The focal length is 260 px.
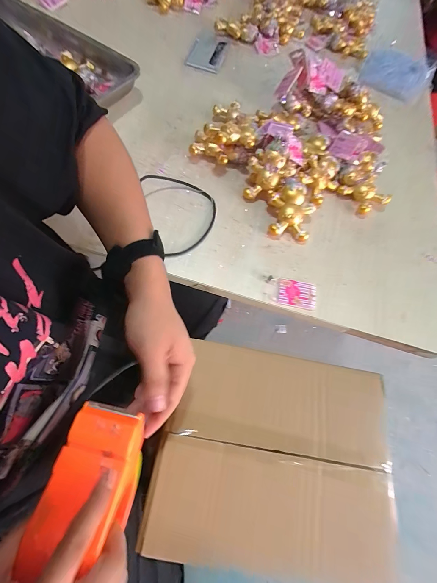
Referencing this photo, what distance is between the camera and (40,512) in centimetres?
21.6

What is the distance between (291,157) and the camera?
19.30 inches

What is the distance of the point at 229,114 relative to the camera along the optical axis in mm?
547

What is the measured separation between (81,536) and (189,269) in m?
0.321

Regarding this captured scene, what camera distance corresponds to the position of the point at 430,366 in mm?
1145

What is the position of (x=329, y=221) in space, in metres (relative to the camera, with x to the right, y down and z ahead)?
(0.214, -0.134, 0.506)

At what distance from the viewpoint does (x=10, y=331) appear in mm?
221

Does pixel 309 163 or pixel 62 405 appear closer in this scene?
pixel 62 405

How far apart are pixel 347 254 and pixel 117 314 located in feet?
1.551

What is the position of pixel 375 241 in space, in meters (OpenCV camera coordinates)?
(0.296, -0.094, 0.495)

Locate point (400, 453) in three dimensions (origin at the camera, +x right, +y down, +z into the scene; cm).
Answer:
(71.8, 64.1, 104.0)

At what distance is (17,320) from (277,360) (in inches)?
13.08

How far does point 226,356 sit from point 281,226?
0.240 metres

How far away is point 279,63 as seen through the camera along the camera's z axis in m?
0.678

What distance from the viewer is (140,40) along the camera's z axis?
695 mm

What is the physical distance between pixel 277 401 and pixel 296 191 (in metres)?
0.352

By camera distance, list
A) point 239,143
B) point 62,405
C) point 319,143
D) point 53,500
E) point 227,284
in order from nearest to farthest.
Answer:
point 53,500 → point 62,405 → point 227,284 → point 239,143 → point 319,143

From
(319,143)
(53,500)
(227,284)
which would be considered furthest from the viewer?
(319,143)

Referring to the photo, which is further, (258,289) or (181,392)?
(258,289)

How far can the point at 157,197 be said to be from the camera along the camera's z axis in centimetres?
46.9

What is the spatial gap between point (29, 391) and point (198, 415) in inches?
8.09

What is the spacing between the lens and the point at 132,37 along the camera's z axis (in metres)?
0.712
